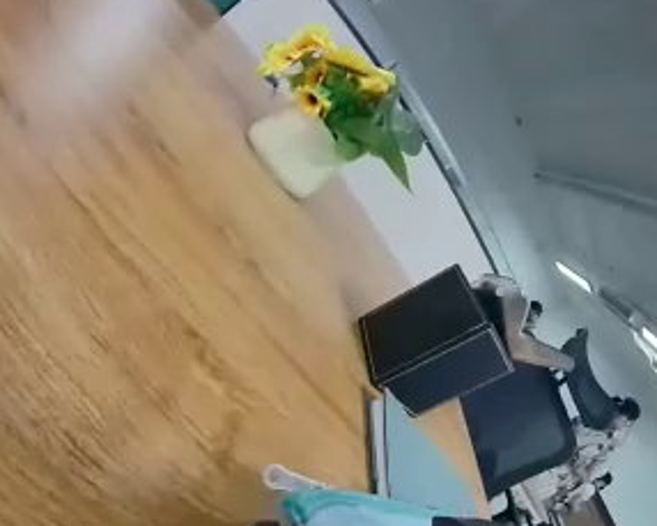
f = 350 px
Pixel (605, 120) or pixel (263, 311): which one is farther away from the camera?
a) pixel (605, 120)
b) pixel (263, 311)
a
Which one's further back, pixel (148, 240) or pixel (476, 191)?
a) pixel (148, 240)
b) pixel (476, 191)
b
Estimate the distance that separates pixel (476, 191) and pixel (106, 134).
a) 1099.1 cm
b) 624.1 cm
b
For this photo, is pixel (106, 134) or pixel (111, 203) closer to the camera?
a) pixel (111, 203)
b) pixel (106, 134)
a
